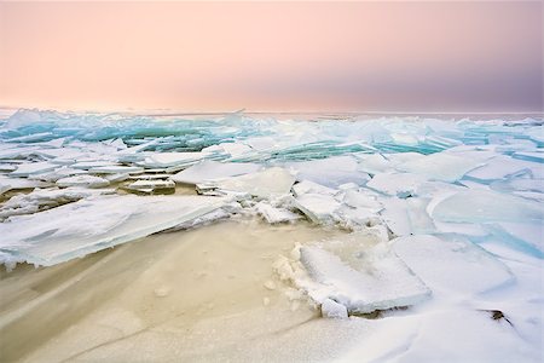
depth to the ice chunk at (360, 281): 210.7 cm
